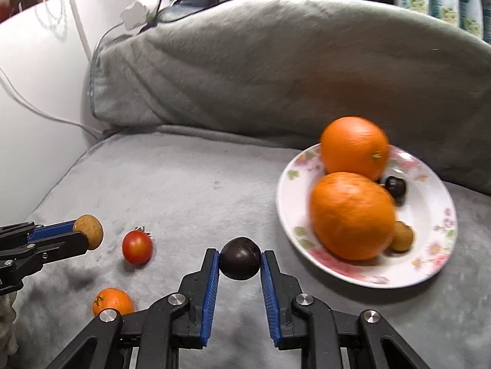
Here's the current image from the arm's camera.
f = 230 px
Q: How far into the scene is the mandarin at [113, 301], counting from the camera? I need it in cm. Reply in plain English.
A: The mandarin at [113, 301] appears at a camera distance of 14.6 centimetres.
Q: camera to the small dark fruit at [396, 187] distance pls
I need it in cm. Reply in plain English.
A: The estimated depth of the small dark fruit at [396, 187] from the camera is 18.2 centimetres.
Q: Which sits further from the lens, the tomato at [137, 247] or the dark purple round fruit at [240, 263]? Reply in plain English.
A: Of the pair the dark purple round fruit at [240, 263] and the tomato at [137, 247], the one farther out is the tomato.
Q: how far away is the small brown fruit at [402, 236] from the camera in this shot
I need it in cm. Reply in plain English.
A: The z-distance from the camera to the small brown fruit at [402, 236] is 14.5 centimetres.
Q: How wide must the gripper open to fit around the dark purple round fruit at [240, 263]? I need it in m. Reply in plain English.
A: For the dark purple round fruit at [240, 263], the width is 0.022 metres.
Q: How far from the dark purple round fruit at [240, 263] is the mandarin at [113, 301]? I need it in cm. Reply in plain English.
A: Between the mandarin at [113, 301] and the dark purple round fruit at [240, 263], the distance is 11.7 centimetres.
